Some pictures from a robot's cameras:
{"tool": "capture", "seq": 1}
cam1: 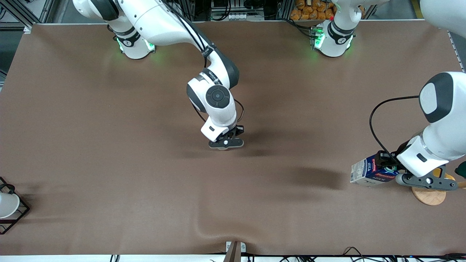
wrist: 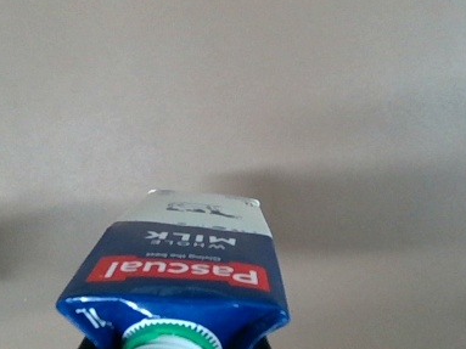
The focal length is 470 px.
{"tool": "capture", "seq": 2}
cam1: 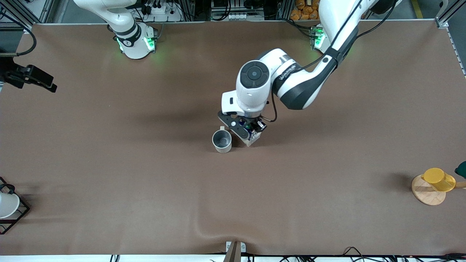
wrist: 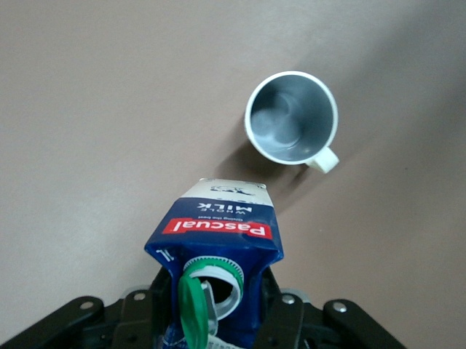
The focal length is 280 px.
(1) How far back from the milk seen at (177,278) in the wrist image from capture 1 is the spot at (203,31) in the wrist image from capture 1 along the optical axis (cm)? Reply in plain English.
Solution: The spot at (203,31) in the wrist image from capture 1 is 30.6 centimeters farther back.
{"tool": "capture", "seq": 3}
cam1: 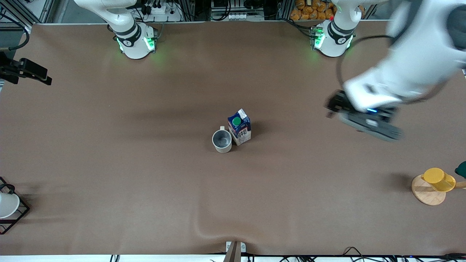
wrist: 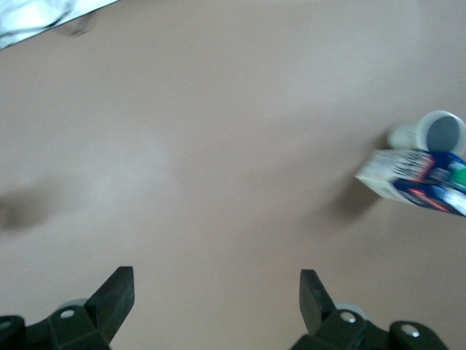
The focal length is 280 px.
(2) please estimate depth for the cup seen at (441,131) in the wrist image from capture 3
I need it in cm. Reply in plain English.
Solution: About 52.9 centimeters.
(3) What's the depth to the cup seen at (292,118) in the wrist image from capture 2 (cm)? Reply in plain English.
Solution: The camera is 34.4 centimeters from the cup seen at (292,118) in the wrist image from capture 2.
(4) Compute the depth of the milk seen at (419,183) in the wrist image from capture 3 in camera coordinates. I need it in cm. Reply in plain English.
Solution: It's roughly 43.6 centimeters from the lens.
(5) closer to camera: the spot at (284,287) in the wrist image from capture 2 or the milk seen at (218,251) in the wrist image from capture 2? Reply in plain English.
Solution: The milk seen at (218,251) in the wrist image from capture 2 is in front.
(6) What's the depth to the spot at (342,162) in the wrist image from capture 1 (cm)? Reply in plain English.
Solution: Maybe 46.0 centimeters.
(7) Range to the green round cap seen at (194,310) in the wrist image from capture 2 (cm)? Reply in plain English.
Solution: It's about 11.8 centimeters away.
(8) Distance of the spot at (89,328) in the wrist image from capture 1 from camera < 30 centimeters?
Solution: yes
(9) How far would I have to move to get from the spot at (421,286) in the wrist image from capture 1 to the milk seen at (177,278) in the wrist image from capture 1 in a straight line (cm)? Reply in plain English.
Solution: Around 39.0 centimeters, point to point.
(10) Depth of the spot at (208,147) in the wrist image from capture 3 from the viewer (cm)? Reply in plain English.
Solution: Roughly 56.3 centimeters from the viewpoint.
